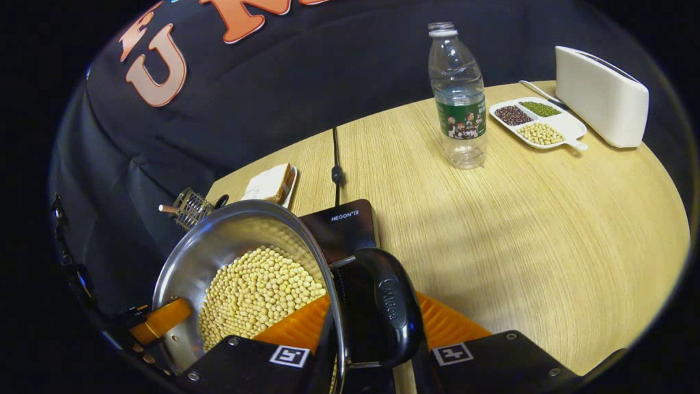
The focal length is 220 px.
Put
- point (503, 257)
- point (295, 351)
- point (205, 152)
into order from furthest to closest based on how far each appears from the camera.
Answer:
1. point (205, 152)
2. point (503, 257)
3. point (295, 351)

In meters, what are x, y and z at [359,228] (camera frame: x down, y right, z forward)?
(0.035, 0.009, 0.212)

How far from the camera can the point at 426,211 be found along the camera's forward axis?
9.86 inches

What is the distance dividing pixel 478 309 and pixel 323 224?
0.187 meters

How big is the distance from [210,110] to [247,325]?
0.587 m

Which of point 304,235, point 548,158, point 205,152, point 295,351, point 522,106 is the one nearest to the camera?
point 295,351

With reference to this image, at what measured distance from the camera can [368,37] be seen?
1.194ft

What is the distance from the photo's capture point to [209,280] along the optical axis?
0.728 feet

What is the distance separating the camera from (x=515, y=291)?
0.140 meters

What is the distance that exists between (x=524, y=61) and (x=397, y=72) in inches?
16.28

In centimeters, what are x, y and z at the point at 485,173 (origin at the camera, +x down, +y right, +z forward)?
(-3.5, 17.7, 24.7)

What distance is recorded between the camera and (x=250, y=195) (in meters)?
0.353

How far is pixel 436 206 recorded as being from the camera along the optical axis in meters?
0.249

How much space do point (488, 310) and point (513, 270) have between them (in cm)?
5.0

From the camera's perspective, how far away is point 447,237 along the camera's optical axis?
21.6 centimetres

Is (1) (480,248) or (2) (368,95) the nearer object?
(1) (480,248)

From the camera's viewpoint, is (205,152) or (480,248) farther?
(205,152)

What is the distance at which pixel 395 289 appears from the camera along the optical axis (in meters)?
0.106

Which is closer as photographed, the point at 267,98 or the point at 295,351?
the point at 295,351

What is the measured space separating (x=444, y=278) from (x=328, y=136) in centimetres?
40.9

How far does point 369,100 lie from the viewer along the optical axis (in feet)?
1.632

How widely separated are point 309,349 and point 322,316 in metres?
0.034

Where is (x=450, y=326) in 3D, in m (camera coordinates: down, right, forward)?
(0.074, 0.049, 0.083)
